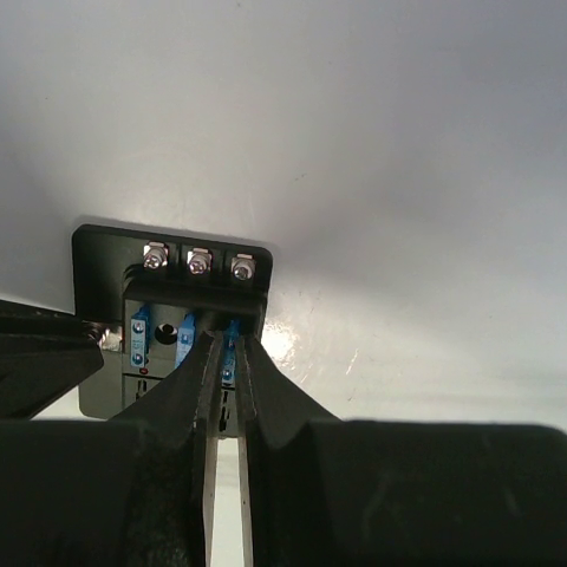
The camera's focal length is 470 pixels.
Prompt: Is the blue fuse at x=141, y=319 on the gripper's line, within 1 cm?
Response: no

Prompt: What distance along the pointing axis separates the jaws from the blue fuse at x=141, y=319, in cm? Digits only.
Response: 1

